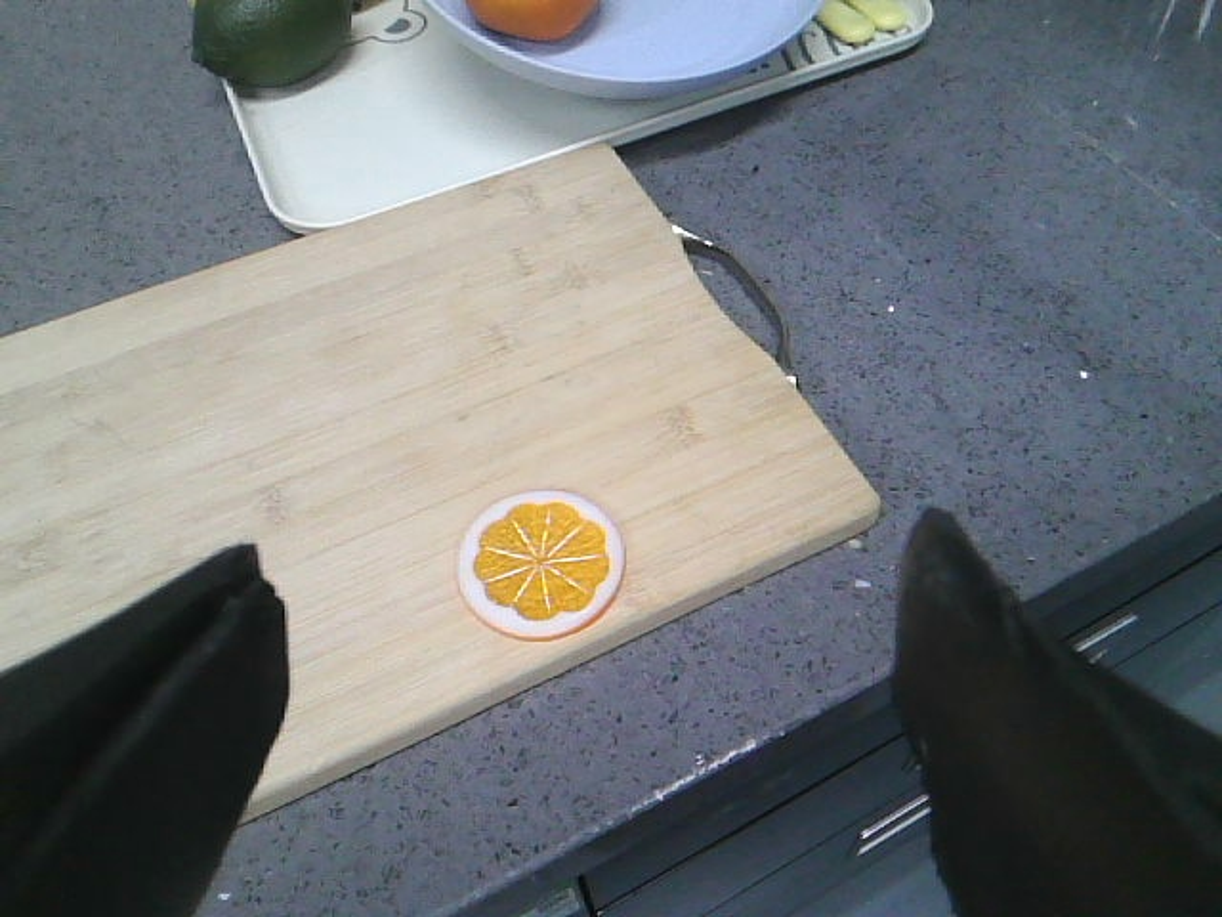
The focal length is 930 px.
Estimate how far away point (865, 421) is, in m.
0.38
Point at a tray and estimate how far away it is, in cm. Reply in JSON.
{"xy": [409, 119], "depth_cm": 51.0}
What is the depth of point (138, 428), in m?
0.37
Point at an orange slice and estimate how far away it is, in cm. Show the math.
Location: (541, 554)
Opposite edges: (459, 565), (623, 565)
Size in the image = 623 − 459 = 164 px
True size ≈ 5.8 cm
Depth = focal length × true size / size in the image = 930 × 5.8 / 164 = 32.9 cm
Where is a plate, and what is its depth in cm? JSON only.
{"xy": [642, 48], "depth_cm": 53.9}
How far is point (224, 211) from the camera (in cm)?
47.4
